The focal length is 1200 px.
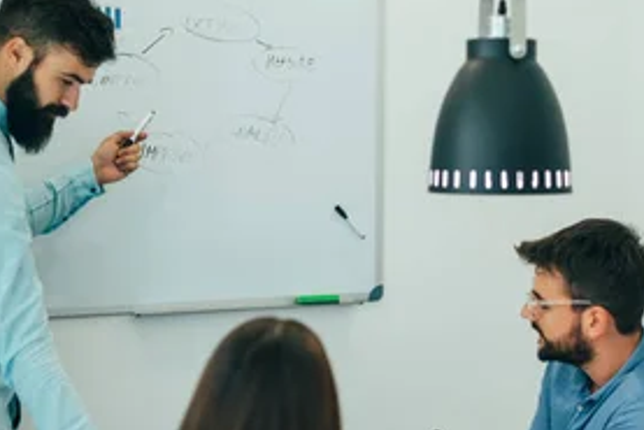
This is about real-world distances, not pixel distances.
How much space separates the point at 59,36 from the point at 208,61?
787 mm

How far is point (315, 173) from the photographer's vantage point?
3483 millimetres

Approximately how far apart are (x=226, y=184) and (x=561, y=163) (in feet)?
4.37

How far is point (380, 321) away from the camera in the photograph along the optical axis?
3606 mm

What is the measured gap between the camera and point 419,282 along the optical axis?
3.66 metres

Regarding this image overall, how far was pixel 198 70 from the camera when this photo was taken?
3.31m

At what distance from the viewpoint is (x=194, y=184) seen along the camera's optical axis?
334cm

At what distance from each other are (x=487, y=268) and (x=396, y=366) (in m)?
0.43

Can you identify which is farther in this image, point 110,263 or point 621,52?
point 621,52

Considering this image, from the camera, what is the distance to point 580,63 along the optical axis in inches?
152

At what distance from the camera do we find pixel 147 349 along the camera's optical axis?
3311 millimetres

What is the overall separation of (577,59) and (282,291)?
4.10 feet

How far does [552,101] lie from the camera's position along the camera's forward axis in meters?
2.25

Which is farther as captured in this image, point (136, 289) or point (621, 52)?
point (621, 52)

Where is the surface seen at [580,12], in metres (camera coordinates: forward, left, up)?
(3.84, -0.83, 0.65)

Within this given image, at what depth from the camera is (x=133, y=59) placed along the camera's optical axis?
3239 mm

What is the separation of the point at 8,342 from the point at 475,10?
1.89 meters

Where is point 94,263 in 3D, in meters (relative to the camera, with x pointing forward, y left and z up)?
(3.25, 0.60, -0.13)

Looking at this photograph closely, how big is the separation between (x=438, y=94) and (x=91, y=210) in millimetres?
1101

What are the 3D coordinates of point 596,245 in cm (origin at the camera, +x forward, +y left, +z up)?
(247, -57, -6)
